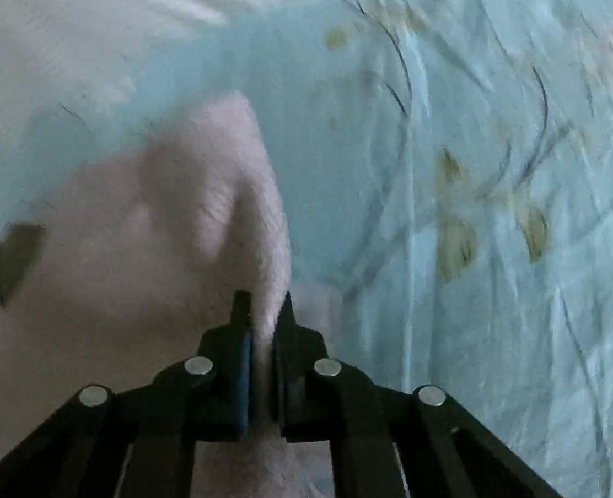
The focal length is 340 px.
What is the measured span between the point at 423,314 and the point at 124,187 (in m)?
0.188

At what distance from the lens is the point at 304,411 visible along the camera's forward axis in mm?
73

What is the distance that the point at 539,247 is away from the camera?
111 millimetres

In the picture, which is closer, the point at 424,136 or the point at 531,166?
the point at 531,166

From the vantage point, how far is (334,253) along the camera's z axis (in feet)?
0.488

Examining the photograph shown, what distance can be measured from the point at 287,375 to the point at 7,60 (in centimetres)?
45.3

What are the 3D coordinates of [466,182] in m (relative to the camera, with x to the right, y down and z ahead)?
(0.069, -0.026, 0.132)

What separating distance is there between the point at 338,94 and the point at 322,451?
171 mm

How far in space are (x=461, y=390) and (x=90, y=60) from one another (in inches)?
16.38

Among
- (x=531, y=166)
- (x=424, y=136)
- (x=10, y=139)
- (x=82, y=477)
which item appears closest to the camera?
(x=82, y=477)

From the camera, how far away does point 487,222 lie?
123 mm

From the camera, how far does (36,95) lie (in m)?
0.292

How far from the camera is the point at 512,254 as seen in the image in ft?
0.378

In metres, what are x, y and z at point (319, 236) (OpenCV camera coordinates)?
(0.006, -0.006, 0.155)

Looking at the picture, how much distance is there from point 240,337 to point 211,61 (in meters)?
0.234

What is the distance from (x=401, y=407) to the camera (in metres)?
0.074

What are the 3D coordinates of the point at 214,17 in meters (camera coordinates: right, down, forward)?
(-0.080, -0.215, 0.256)

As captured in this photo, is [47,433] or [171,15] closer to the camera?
[47,433]

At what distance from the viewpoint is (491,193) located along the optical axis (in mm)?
126

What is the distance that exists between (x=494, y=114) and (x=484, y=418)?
0.130 metres

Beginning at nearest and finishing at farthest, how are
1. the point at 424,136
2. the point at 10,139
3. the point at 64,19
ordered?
the point at 424,136
the point at 64,19
the point at 10,139

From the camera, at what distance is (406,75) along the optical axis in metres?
0.162

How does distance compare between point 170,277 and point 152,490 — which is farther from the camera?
point 170,277
